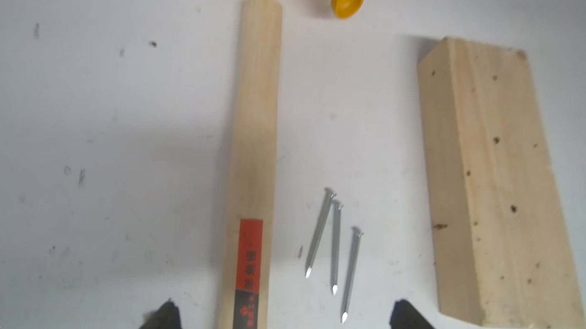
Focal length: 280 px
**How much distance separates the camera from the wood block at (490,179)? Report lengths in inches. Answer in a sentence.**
From the viewpoint of this photo, the wood block at (490,179) is 7.9 in away.

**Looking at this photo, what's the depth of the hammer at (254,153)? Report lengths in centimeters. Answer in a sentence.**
The hammer at (254,153) is at a depth of 19.7 cm.

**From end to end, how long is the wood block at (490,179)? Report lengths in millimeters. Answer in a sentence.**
Taking its longest dimension, the wood block at (490,179) measures about 200 mm.

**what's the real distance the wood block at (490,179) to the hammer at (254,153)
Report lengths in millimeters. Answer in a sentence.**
Measured in 3D, the distance from the wood block at (490,179) to the hammer at (254,153) is 169 mm.

